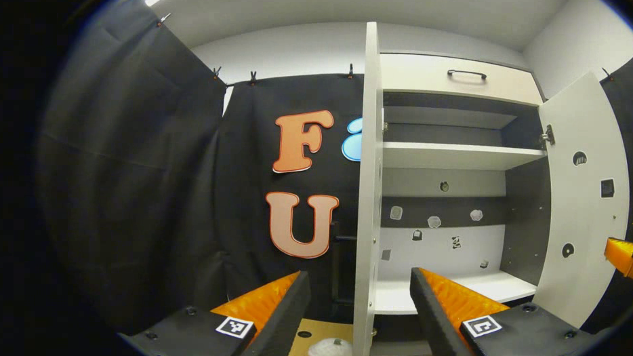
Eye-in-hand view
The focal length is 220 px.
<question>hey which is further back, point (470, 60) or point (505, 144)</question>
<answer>Point (505, 144)</answer>
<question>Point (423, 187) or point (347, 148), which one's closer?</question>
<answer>Point (423, 187)</answer>
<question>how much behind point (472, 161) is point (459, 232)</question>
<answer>Around 10.6cm</answer>
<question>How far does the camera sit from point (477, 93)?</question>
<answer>Around 39.8cm</answer>
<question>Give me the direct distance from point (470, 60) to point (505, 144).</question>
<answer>Around 36.4cm</answer>
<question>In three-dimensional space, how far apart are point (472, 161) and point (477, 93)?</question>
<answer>Around 22.2cm</answer>
